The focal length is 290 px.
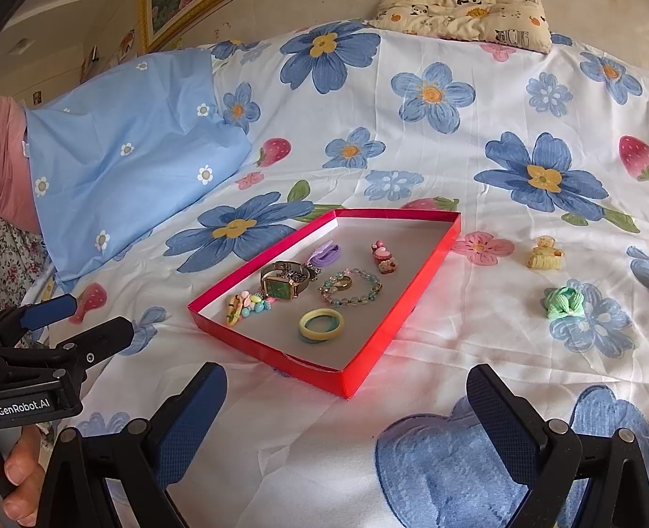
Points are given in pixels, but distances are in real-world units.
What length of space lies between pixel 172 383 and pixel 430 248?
0.310 metres

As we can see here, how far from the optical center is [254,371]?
0.211m

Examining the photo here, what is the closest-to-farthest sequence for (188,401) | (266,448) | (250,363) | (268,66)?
(188,401)
(266,448)
(250,363)
(268,66)

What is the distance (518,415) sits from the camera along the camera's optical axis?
6.2 centimetres

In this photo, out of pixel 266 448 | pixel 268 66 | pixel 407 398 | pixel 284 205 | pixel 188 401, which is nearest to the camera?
pixel 188 401

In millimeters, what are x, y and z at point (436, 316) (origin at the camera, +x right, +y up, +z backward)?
(97, -45, -234)

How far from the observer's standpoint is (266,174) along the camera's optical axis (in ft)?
2.314

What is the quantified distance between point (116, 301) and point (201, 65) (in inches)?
33.87

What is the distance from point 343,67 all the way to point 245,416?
705 mm

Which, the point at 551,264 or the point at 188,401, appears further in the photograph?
the point at 551,264

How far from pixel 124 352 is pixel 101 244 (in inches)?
16.90

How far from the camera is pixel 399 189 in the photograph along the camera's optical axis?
1.709 ft

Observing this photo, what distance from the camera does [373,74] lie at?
55.2cm

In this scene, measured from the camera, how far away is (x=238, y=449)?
0.458 ft

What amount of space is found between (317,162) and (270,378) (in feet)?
1.880

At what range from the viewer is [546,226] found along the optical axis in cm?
31.1

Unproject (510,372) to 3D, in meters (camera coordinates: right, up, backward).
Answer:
(0.128, -0.074, -0.160)

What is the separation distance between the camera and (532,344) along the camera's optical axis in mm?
179

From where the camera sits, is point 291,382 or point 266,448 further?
point 291,382

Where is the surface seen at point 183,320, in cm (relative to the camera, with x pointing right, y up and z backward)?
(-16.1, -6.2, -29.8)

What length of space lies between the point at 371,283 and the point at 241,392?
171 millimetres

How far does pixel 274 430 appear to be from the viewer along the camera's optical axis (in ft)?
0.495
